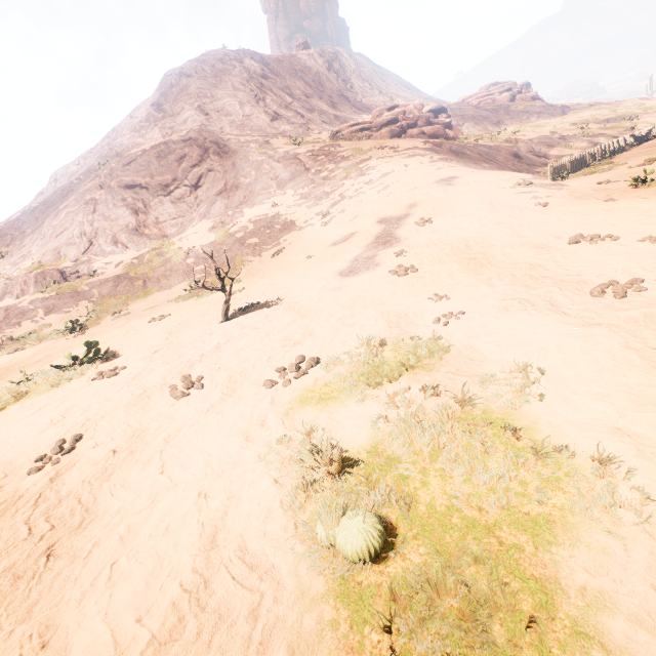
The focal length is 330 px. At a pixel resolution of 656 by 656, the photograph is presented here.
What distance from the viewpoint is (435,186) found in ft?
47.7

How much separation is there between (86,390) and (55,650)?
5.63 m

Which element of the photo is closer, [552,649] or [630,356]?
[552,649]

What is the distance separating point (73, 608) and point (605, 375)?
15.8 feet

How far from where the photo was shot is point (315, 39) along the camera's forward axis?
243 feet

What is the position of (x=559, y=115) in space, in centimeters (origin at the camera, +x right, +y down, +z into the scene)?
(3545, -3262, 5031)

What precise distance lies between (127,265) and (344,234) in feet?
44.0

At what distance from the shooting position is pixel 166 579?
2.38 metres

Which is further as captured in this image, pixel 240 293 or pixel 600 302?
pixel 240 293

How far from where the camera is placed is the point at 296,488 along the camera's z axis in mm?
2699

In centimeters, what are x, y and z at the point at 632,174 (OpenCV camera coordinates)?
(1276, -641, 1373)

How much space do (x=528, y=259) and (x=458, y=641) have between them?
22.6ft

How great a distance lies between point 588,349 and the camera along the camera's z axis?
358 cm

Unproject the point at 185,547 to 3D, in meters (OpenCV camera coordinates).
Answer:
(-1.13, 1.73, 2.59)

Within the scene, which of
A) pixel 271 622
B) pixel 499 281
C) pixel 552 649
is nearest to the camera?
pixel 552 649

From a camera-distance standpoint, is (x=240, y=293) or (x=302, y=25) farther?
(x=302, y=25)

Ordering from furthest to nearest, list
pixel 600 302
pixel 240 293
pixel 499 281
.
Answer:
pixel 240 293, pixel 499 281, pixel 600 302

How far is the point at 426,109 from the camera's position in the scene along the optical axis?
114 feet

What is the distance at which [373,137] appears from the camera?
29688 millimetres

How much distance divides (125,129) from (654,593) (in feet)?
156

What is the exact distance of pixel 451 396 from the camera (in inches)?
135

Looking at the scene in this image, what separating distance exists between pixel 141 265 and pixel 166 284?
9.26ft

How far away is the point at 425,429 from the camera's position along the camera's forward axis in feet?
9.98
